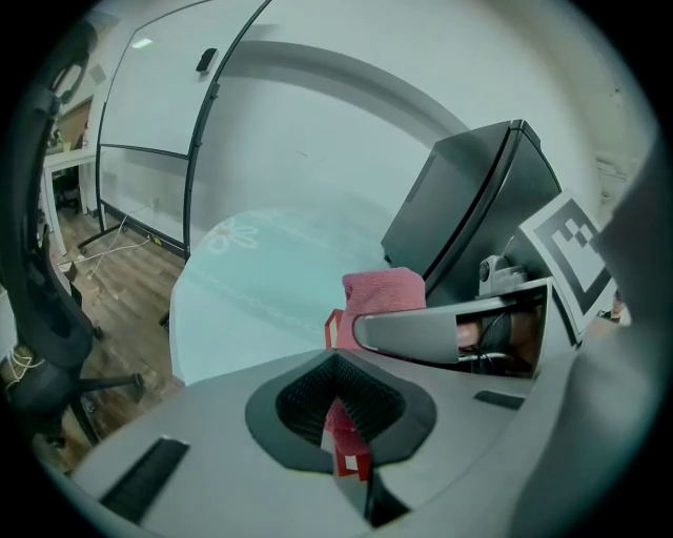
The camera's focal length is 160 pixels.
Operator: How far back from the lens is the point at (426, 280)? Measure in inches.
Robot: 12.4 in.
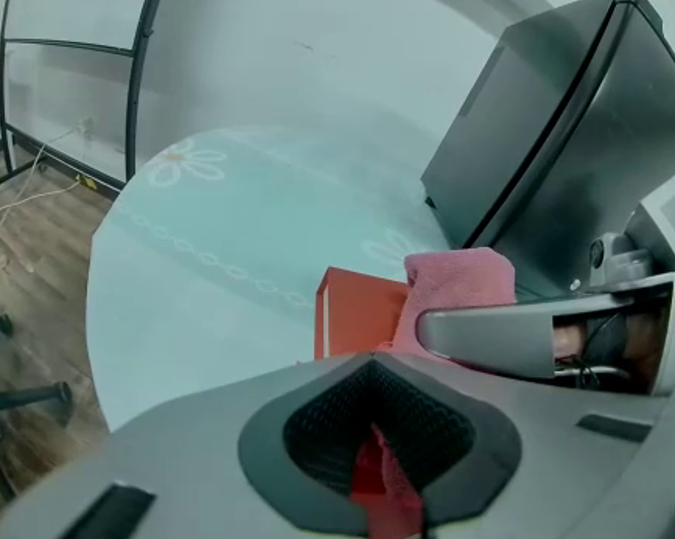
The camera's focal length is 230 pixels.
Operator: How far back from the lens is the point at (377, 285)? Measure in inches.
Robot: 7.4 in.
